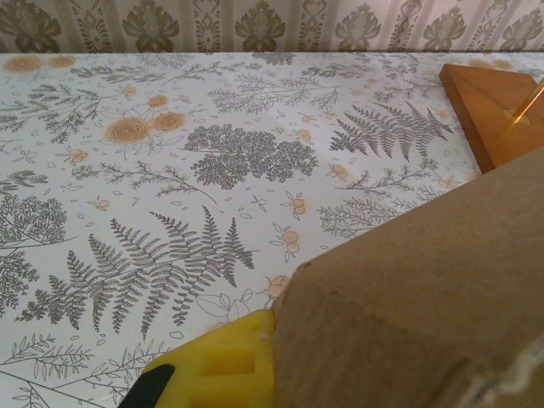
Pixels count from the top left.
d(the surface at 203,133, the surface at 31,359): 0.230 metres.
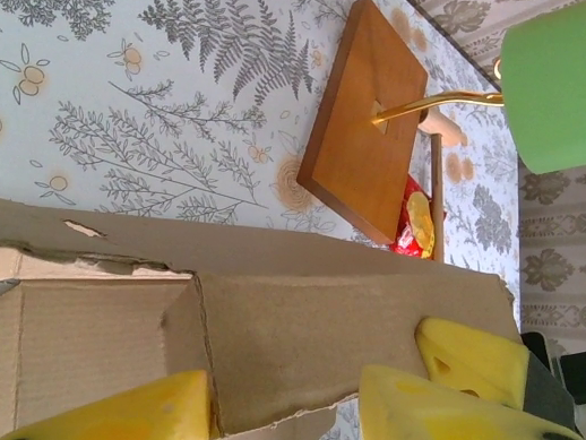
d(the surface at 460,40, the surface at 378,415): 0.636 metres.
